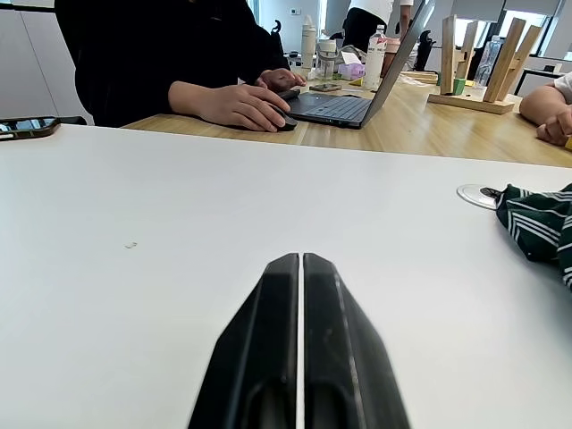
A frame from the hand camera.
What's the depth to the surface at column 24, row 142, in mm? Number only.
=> 351
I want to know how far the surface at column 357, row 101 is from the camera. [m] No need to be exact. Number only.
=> 0.69
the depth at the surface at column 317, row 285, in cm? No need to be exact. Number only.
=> 7
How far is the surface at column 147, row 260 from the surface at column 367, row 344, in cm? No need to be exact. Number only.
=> 18
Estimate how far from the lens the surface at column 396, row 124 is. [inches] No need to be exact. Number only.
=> 22
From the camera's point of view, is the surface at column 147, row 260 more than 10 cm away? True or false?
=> true
